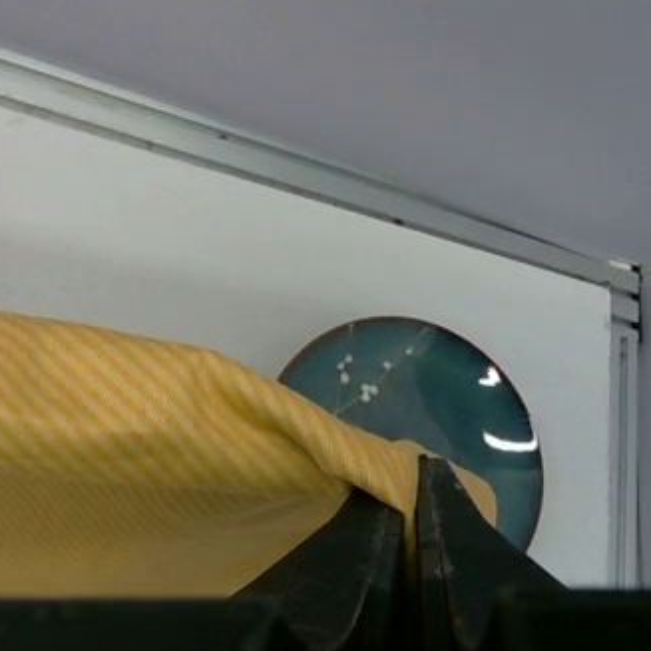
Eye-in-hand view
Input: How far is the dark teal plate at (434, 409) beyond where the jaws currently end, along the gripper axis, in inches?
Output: Close to 10.7 in.
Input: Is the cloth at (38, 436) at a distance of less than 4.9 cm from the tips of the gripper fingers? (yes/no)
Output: No
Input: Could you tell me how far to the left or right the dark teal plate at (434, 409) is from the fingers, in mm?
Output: Approximately 17 mm to the right.
